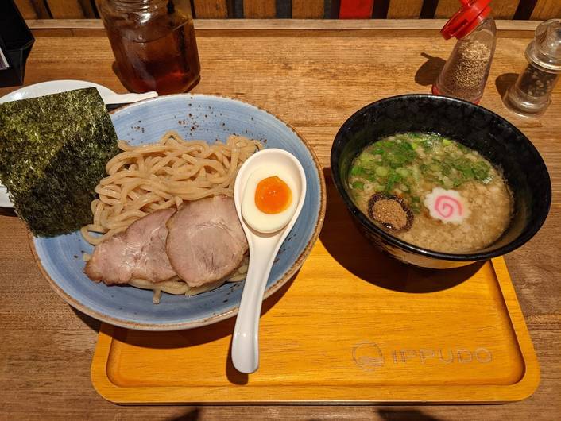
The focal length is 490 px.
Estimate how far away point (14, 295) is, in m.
0.397
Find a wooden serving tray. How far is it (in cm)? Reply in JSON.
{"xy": [342, 338], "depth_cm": 36.8}
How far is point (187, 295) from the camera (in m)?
0.376
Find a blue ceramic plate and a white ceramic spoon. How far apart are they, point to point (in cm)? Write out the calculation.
Blue ceramic plate: pixel (214, 301), depth ~ 36.2 cm
White ceramic spoon: pixel (261, 255), depth ~ 37.4 cm
Gap in the image plane ~ 4.7 cm
Depth gap = 37.4 - 36.2 = 1.2 cm
Total distance = sqrt(gap in the image plane**2 + depth gap**2) = sqrt(4.7**2 + 1.2**2) = 4.9 cm
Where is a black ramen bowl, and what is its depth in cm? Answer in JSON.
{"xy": [464, 133], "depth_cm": 42.1}
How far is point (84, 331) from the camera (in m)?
0.379
